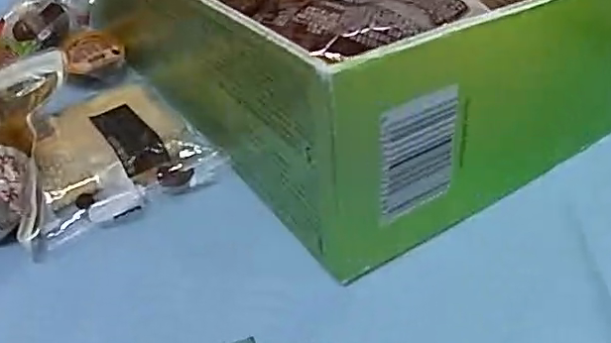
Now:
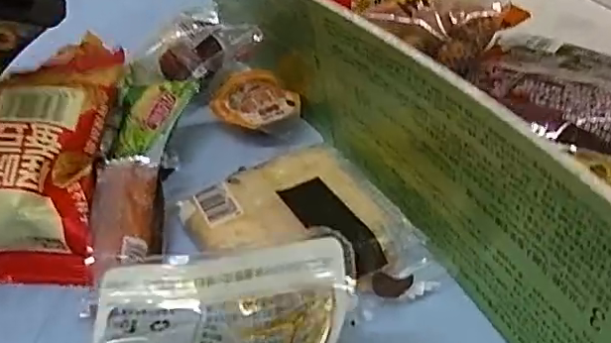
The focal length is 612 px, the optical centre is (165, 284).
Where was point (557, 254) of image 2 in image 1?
[275, 112]
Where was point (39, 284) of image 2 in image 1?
out of view
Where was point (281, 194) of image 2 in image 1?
[92, 119]
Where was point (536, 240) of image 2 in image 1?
[261, 106]
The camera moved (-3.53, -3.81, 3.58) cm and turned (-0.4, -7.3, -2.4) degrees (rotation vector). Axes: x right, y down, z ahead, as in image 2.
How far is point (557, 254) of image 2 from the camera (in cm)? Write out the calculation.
Match in image 1: (275, 112)
Lens distortion: too large to triangulate
Depth by eye: about 11.3 cm
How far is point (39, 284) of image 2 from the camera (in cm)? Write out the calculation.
Match in image 1: out of view, so can't triangulate
Depth by eye: about 23.3 cm
